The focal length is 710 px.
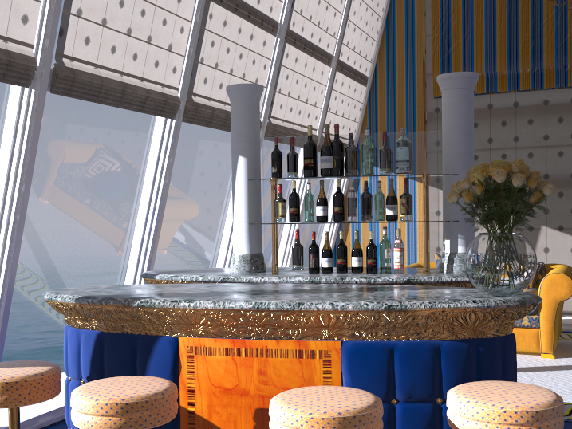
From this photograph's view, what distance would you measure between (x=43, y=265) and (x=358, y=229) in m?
22.7

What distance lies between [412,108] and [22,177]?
618 cm

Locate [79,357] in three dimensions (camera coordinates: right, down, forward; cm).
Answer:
(-95, 66, 324)

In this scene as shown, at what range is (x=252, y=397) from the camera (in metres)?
2.91

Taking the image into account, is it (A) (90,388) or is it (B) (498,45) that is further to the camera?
(B) (498,45)

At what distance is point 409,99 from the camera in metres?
9.30

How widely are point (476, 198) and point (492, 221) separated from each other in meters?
0.12

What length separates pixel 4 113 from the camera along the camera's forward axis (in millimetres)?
24195

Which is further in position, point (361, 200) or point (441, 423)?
point (361, 200)

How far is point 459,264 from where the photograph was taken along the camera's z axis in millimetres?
3993

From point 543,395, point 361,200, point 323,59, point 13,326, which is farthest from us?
point 13,326

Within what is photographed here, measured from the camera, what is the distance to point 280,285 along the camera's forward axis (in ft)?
11.4

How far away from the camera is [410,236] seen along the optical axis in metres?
4.11

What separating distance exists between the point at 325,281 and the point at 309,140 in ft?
2.72

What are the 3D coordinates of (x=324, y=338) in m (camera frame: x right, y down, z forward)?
(0.16, 0.50, 2.85)

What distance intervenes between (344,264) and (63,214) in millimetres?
22879

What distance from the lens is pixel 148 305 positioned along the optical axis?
9.73 ft

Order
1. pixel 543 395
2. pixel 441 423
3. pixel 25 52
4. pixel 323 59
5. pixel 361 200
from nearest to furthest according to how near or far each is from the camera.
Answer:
pixel 543 395, pixel 441 423, pixel 25 52, pixel 361 200, pixel 323 59

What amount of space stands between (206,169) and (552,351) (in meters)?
23.3

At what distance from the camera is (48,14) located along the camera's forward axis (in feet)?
13.2

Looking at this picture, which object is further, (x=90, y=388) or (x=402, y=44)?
(x=402, y=44)

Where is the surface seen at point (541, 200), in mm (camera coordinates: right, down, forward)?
(1034, -56, 2872)

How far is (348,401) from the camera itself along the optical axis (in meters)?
2.35
